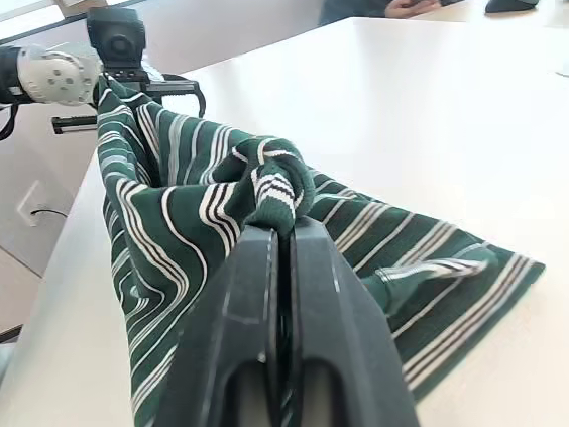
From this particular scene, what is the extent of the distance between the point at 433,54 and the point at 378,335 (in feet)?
1.72

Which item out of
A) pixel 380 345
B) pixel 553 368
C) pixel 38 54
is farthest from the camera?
pixel 38 54

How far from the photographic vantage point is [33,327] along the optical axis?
0.753 feet

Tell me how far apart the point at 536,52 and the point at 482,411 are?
43.8 cm

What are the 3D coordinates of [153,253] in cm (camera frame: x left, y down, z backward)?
(6.2, 1.9, -14.3)

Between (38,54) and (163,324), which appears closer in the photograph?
(163,324)

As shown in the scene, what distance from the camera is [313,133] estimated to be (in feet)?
1.20

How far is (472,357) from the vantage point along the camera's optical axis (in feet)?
0.45

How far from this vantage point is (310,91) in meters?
0.48

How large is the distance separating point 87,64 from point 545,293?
1.410ft

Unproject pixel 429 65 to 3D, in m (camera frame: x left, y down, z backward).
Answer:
(-0.200, -0.206, -0.435)

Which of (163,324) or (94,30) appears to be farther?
(94,30)

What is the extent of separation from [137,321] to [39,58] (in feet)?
1.07

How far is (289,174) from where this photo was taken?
9.9cm

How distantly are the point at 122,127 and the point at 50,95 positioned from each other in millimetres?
195

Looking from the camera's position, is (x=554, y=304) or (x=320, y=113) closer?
(x=554, y=304)

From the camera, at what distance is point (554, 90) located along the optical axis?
0.30 m

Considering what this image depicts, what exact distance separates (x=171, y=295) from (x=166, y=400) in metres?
0.11

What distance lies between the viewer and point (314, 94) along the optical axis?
18.28 inches

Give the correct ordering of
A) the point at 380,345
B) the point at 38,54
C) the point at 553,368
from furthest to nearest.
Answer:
the point at 38,54
the point at 553,368
the point at 380,345

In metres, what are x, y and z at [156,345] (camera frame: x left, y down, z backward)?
(0.066, 0.068, -0.156)

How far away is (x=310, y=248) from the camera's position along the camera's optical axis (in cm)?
7.2

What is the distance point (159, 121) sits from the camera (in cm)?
22.4
